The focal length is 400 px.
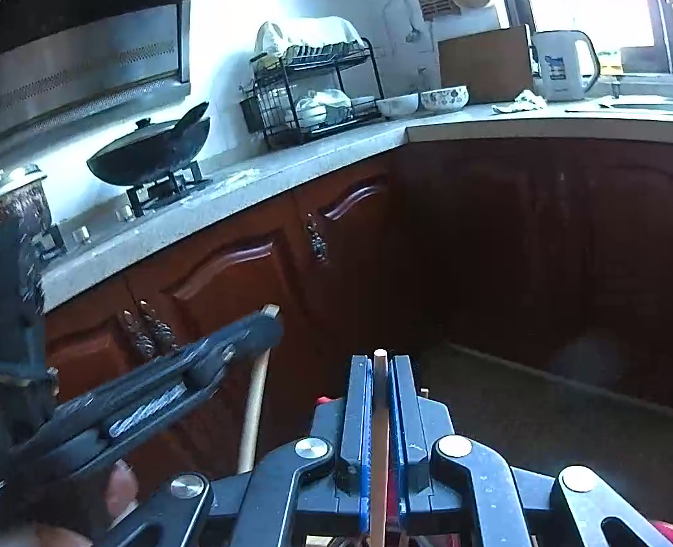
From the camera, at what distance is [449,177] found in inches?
39.29

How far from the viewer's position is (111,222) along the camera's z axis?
77.7 centimetres

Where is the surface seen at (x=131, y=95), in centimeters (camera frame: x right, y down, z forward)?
(-62.1, -52.3, 99.8)

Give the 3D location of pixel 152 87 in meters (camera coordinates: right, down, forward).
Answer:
(-0.579, -0.564, 1.049)

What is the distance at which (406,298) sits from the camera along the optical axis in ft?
3.874

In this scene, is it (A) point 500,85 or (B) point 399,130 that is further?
(A) point 500,85

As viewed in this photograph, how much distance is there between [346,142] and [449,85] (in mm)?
723

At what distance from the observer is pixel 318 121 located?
1.241 m

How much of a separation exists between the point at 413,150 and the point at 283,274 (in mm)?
496

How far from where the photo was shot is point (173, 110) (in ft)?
3.737

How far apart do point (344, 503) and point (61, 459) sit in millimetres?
94

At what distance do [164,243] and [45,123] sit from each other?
64.8 cm

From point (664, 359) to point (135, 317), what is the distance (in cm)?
118.1

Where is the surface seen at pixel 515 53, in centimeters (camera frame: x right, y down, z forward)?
(61.3, -77.5, 114.9)

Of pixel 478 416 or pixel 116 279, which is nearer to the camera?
pixel 116 279

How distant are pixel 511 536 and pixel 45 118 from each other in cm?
125.3

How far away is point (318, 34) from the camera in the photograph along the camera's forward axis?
3.911 feet

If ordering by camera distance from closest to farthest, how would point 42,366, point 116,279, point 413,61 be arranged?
point 42,366
point 116,279
point 413,61

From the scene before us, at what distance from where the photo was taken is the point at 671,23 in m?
0.730

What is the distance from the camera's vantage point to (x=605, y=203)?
71.0cm

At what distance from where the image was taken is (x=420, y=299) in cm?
122.5

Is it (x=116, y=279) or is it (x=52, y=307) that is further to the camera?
(x=116, y=279)

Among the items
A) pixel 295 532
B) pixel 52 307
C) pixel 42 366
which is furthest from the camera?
pixel 52 307
